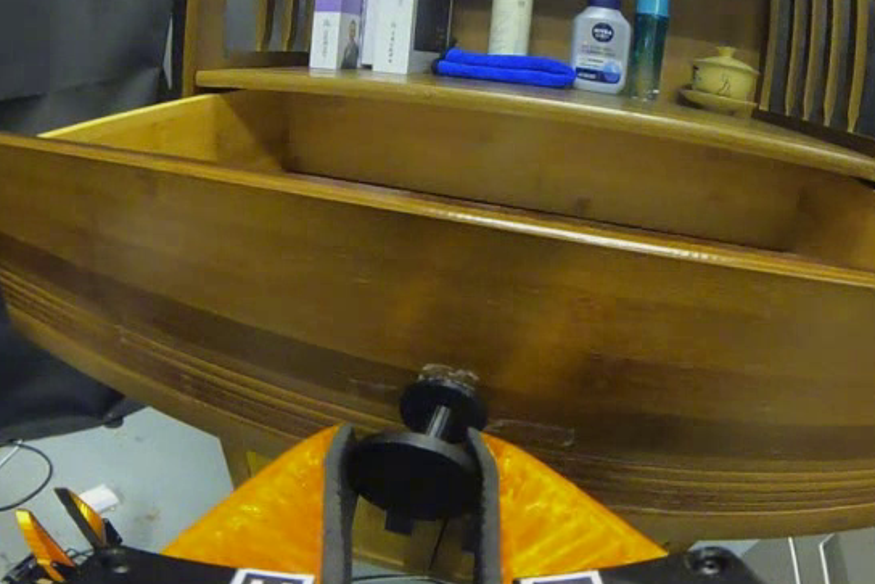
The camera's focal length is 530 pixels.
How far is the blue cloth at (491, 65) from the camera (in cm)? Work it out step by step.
True size ~ 12.3 cm
Edge pixels: (438, 60), (573, 75)
Apparent size = sqrt((573 - 438)**2 + (75 - 60)**2) = 136 px
Distance = focal length * true size / apparent size = 530 * 12.3 / 136 = 47.9 cm
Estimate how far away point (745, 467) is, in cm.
14.0
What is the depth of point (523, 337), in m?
0.138
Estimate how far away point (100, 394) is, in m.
0.789
